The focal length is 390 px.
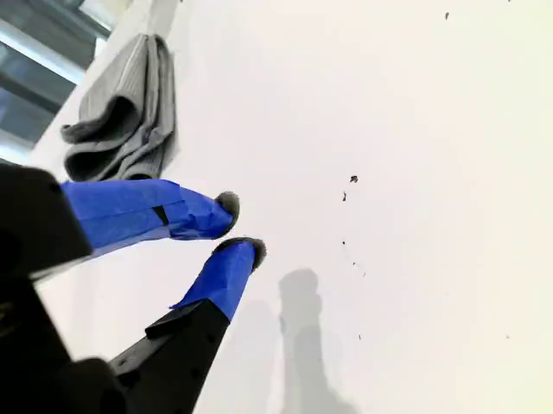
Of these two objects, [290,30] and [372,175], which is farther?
[290,30]

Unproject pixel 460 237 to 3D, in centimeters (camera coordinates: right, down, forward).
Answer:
(5.7, 1.0, 12.4)

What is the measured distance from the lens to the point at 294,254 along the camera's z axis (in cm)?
16.8

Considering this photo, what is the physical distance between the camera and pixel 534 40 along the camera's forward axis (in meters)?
0.132

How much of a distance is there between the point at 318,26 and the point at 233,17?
0.370 ft

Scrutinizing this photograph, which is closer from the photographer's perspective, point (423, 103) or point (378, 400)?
point (378, 400)

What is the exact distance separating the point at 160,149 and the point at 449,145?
0.221 meters

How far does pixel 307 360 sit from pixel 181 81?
0.847 ft

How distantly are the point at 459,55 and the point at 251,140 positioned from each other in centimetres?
11.2

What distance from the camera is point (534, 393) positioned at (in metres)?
0.097

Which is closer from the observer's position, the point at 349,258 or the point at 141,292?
the point at 349,258

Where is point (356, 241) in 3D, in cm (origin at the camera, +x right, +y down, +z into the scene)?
(2.9, 1.3, 15.0)

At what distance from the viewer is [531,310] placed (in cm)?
10.4

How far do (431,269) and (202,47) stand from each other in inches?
10.91

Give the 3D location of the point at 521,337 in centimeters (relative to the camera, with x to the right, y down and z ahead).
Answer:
(6.4, 3.5, 10.4)

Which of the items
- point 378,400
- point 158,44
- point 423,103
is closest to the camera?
point 378,400

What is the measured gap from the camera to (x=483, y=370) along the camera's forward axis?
107mm

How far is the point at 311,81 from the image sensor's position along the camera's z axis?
0.680 feet

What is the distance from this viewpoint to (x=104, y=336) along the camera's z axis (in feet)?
0.798

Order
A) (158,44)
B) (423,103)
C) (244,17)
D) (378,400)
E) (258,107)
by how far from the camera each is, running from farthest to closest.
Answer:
(158,44)
(244,17)
(258,107)
(423,103)
(378,400)

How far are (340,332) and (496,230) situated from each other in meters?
0.061

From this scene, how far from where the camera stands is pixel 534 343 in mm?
101

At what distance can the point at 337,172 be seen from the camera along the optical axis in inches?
6.66
